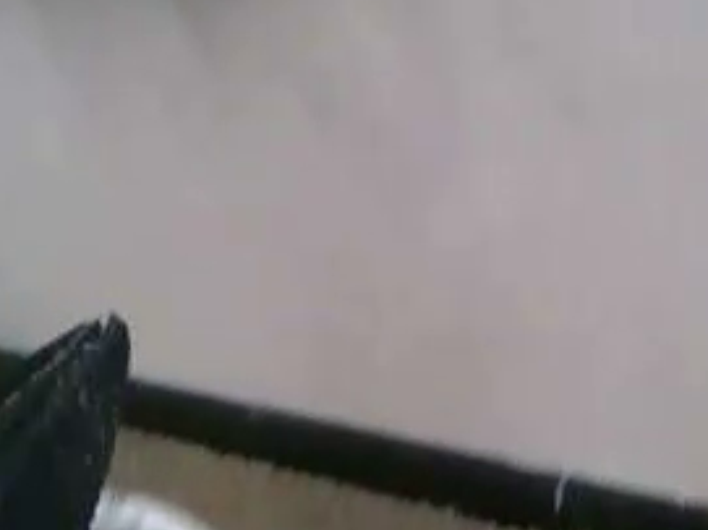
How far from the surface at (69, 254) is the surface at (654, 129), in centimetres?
41.9 cm
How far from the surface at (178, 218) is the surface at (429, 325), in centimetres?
16.9 cm
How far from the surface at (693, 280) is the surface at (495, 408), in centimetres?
16.1 cm
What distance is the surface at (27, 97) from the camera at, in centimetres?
53.5 cm
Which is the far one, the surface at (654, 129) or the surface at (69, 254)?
The surface at (69, 254)
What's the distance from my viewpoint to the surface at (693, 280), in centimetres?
42.9 cm
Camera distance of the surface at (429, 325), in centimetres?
52.7 cm
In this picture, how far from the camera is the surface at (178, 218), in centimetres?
55.0 cm
